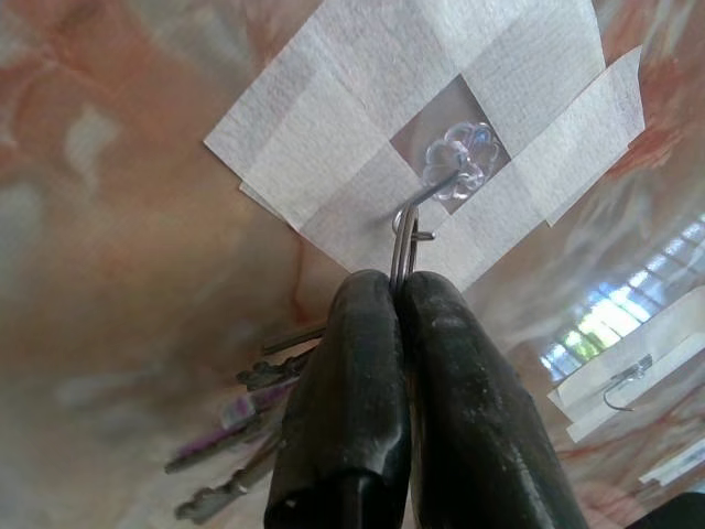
point <145, 308> distance from lens:
11 cm
point <73, 446> z distance from camera:
13 cm
extra camera distance point <548, 230> compared to point <248, 73>:
6 cm
nearest pick (point <261, 41>, point <54, 400>):
point <261, 41>
point <100, 137> z distance from camera:
9 cm
